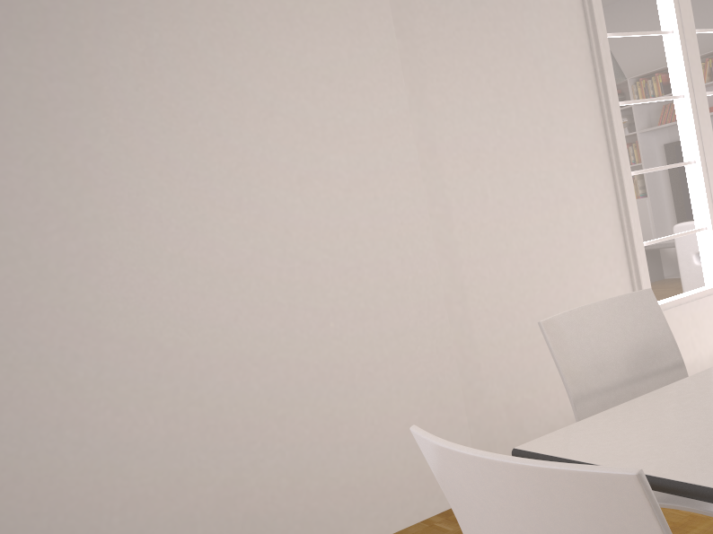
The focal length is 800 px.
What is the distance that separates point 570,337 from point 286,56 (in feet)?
5.49

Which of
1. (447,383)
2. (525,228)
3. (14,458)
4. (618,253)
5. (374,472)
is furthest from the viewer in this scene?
(618,253)

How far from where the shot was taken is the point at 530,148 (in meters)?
4.08

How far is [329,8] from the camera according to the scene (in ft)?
10.9

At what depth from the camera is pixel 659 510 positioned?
94 cm

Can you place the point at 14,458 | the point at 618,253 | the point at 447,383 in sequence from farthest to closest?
the point at 618,253
the point at 447,383
the point at 14,458

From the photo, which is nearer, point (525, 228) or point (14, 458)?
point (14, 458)

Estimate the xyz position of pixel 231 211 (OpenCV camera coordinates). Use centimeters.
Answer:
(-48, -21, 304)

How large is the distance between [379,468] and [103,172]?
1.60 m

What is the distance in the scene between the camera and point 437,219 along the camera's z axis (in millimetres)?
3757

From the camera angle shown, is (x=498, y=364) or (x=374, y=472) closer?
(x=374, y=472)

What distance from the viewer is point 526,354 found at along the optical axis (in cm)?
399

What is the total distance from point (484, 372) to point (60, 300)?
2016 millimetres

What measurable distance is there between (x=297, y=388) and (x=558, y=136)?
2040 mm

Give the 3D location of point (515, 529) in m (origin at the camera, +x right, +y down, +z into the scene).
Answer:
(0.23, 0.38, 1.16)

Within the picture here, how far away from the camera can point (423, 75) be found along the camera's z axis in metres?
3.76

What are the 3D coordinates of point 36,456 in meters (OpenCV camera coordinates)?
(-1.05, 0.62, 2.64)

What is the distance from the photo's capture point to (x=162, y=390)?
287 centimetres

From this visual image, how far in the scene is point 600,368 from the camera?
7.37ft

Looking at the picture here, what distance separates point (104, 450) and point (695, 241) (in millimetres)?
3646

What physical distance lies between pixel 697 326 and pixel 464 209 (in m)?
1.82

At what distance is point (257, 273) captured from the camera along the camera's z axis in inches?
121
